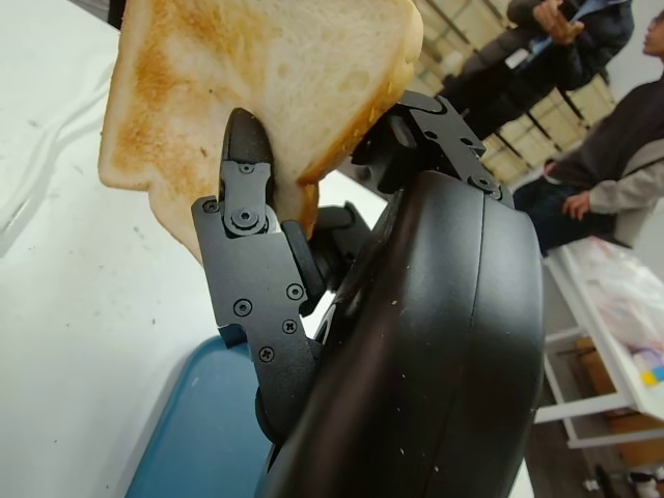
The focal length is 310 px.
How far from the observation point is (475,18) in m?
2.294

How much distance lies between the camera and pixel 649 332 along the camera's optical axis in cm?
86.1

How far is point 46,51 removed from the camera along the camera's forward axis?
0.284m

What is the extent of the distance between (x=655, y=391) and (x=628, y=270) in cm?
36.4

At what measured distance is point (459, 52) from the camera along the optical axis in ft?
7.922

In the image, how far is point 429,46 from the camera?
2.404 meters

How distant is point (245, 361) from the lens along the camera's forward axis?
9.78 inches

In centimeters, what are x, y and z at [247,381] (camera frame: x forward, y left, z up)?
(24.4, 5.7, -10.8)

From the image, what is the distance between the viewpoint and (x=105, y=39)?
0.335m

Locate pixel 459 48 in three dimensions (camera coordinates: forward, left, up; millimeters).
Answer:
(2401, -1076, 1513)

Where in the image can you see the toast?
(259, 93)

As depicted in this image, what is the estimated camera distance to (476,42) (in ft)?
7.775
